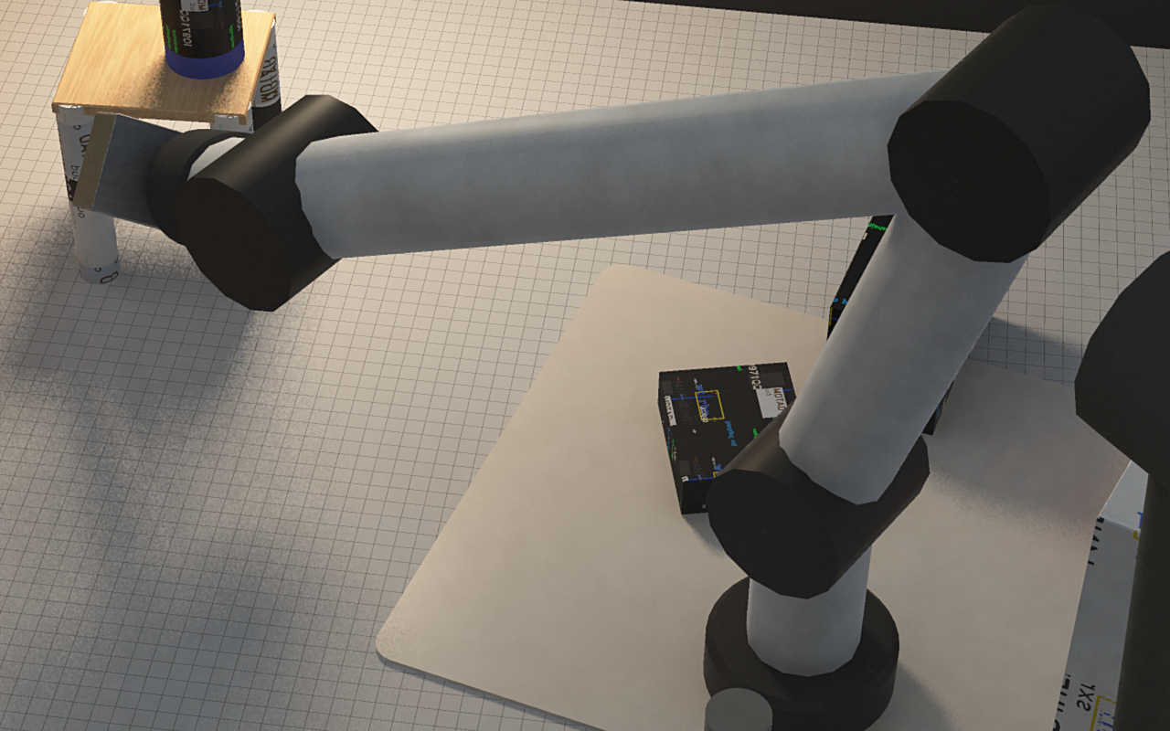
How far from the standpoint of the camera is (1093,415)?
888 millimetres

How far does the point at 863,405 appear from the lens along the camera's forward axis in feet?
3.995

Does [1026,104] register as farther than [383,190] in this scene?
No

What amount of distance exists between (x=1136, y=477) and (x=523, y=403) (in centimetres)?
40.6

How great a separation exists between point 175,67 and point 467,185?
398mm

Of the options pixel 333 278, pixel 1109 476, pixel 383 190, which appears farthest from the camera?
pixel 333 278

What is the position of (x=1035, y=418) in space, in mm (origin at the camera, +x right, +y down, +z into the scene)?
(262, 31, 1560)

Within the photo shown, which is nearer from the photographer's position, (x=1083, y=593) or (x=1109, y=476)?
(x=1083, y=593)

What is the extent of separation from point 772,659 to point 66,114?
526 mm

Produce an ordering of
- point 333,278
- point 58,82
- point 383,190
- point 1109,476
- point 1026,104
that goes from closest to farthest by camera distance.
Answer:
point 1026,104, point 383,190, point 1109,476, point 333,278, point 58,82

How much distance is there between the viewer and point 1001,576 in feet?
4.818

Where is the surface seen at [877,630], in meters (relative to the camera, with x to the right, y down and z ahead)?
(0.152, 0.138, 1.392)

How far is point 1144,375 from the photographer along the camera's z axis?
86.1 centimetres

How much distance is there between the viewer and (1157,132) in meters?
1.763

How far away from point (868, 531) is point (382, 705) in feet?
0.929

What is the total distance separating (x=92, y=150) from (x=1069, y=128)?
57.8 cm

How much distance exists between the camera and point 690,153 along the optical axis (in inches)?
45.71

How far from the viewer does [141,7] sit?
1.617m

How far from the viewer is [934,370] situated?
119.2 centimetres

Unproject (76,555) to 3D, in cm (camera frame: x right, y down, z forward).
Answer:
(-27.9, 10.4, 147.4)

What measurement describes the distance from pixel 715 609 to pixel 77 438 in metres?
0.395

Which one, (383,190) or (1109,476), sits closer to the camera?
(383,190)

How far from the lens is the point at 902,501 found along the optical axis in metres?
1.309
